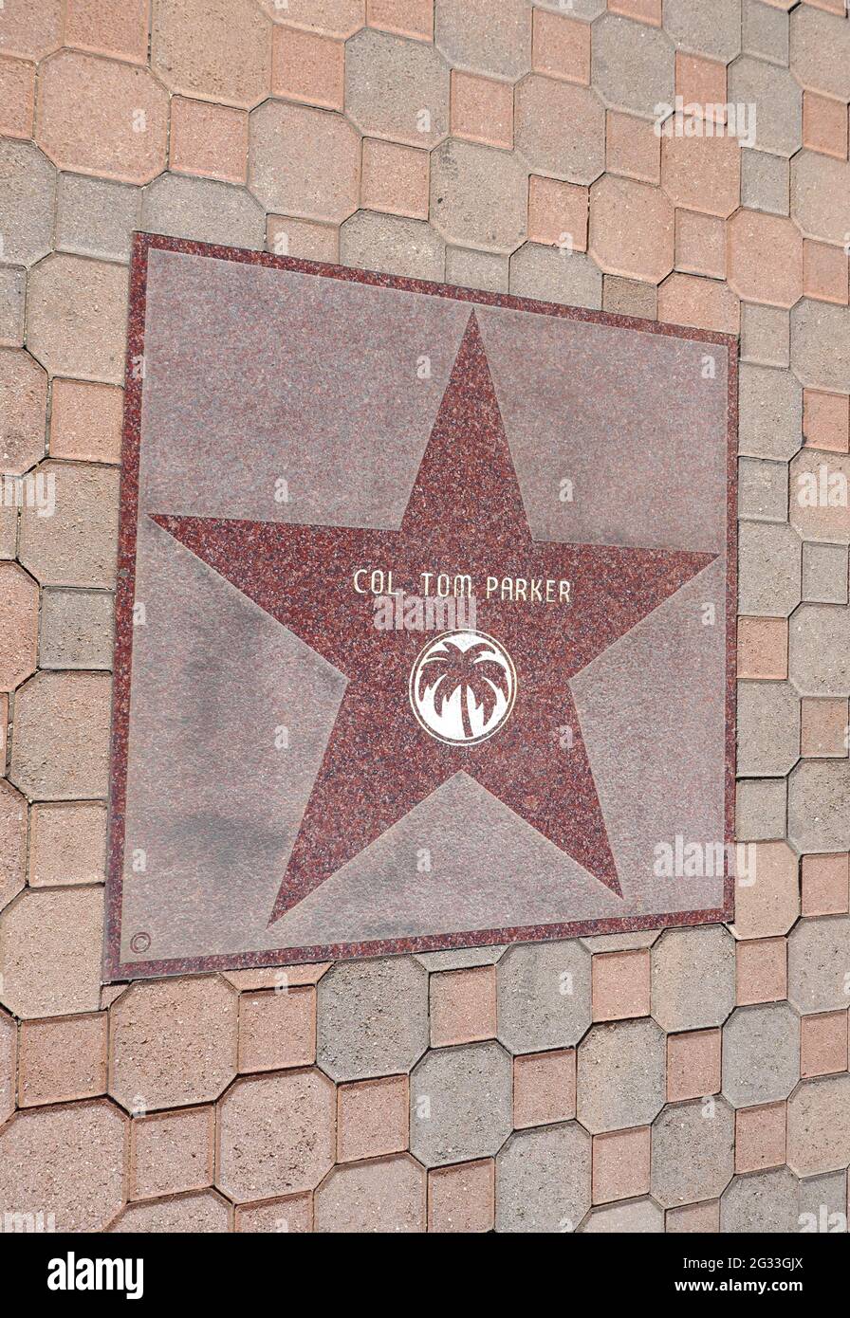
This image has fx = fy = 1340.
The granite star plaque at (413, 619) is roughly 2.2ft across.
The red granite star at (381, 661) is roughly 1.8ft across.
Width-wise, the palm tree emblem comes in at 0.4ft.
